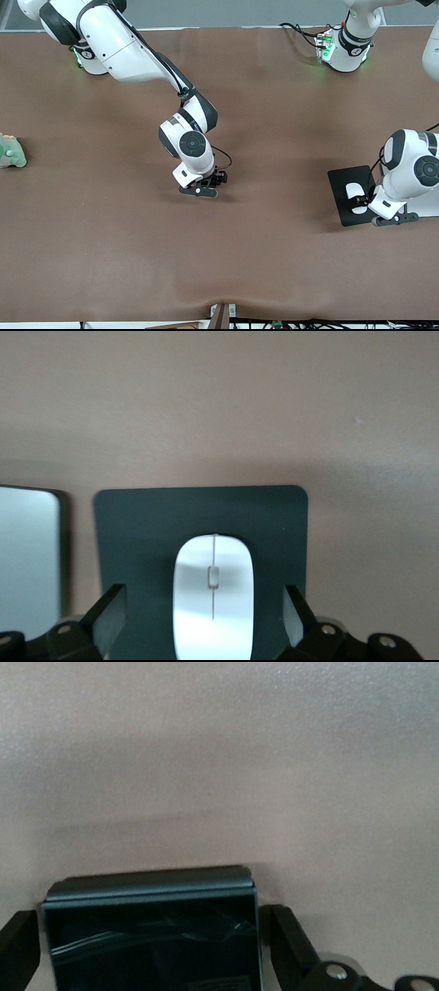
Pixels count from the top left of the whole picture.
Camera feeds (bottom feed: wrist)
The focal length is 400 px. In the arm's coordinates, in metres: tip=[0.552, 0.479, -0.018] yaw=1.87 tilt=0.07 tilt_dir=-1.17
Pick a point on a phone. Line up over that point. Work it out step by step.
Phone: pixel (153, 944)
Going straight down, the gripper lands at: (155, 916)
Offset right in the picture ≈ 0.004 m
Offset up in the picture ≈ 0.006 m (as if seen from straight overhead; perspective puts the point's pixel below the landing spot)
Picture right, in the arm's axes = (cos(yaw), sin(yaw)) = (cos(1.87), sin(1.87)) = (-0.295, 0.956)
Picture up, in the arm's axes = (-sin(yaw), cos(yaw)) = (-0.956, -0.295)
Move = offset right · picture right + offset up · picture up = 0.004 · (-0.295, 0.956) + 0.006 · (-0.956, -0.295) = (-0.007, 0.002) m
New position = tip + move = (0.552, 0.479) + (-0.007, 0.002) = (0.545, 0.481) m
Distance to move = √((-0.007)² + 0.002²) = 0.007 m
Already lined up (within 0.02 m)? 0.007 < 0.02, so yes
